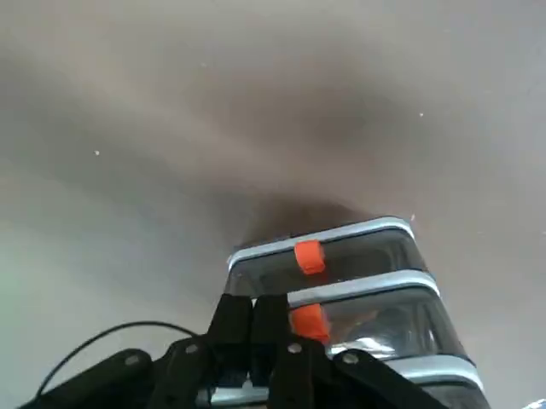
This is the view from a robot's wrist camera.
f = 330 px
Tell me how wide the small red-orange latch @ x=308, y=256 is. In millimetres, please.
The small red-orange latch @ x=308, y=256: about 16 mm.
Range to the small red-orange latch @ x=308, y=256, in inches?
Its depth is about 7.7 in.
